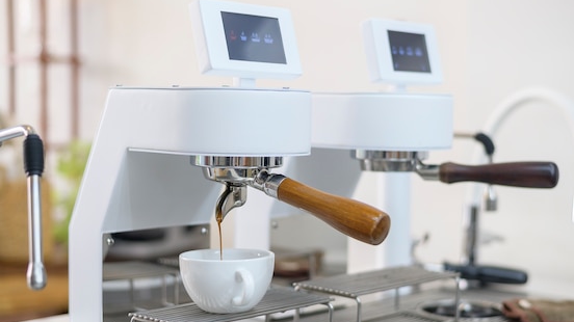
Distance, the white ceramic cup at [227, 277] to the white machine housing at [165, 150]?
Approximately 0.15 m

what depth is the white machine housing at [165, 150] at
Approximately 1.50 m

Tell me the distance from the camera to the white ceramic cup at [227, 277].
Approximately 1.48 m

How much farther away does the point at [321, 75] sit than the point at [158, 169]?
Approximately 0.72 m

